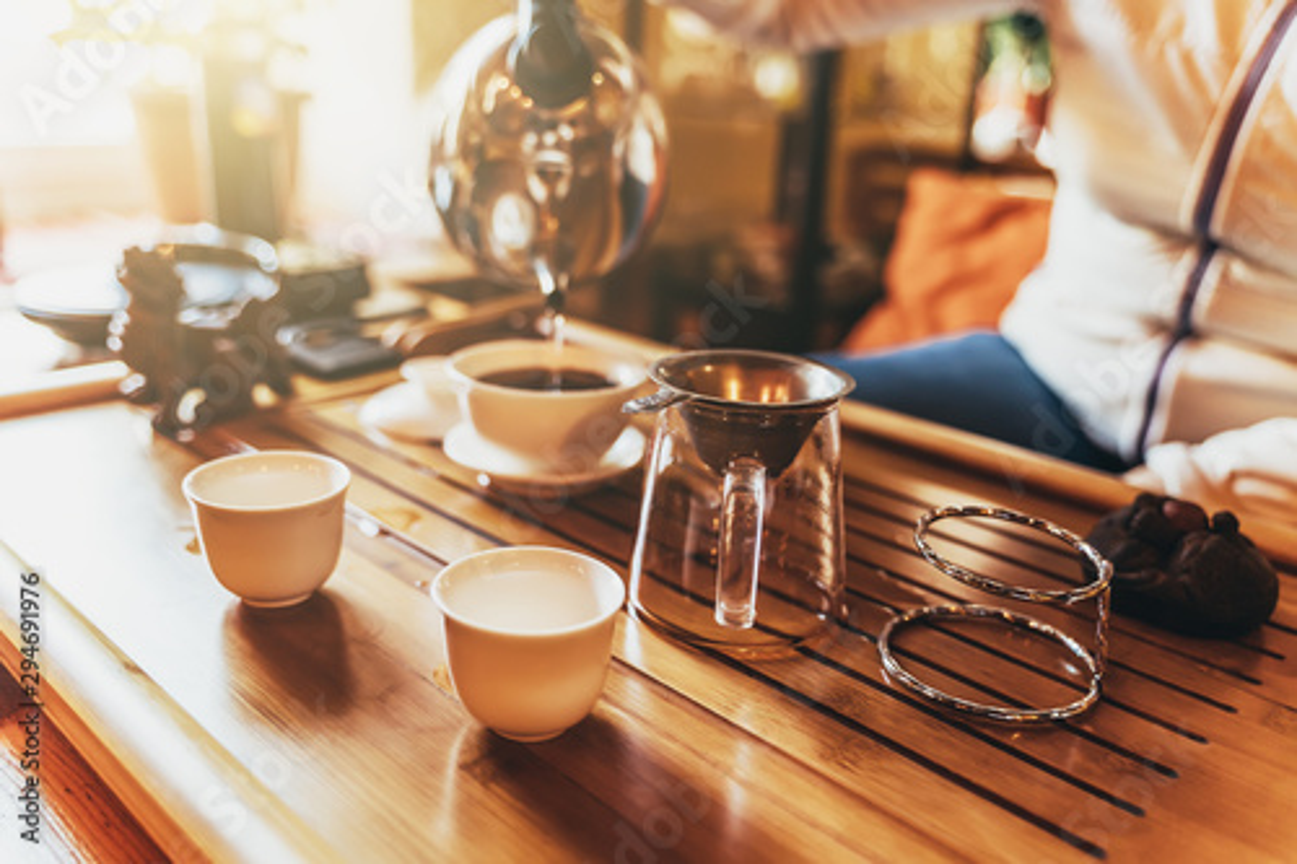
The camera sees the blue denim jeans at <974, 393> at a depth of 90.9 centimetres.
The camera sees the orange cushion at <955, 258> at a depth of 130.1 centimetres.
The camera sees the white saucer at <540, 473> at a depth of 64.9 centimetres.
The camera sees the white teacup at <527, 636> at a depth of 46.5 centimetres.
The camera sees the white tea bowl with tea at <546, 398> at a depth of 63.0 centimetres.
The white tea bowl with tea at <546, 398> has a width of 8.1 centimetres.
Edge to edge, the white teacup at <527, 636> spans 6.7 centimetres.
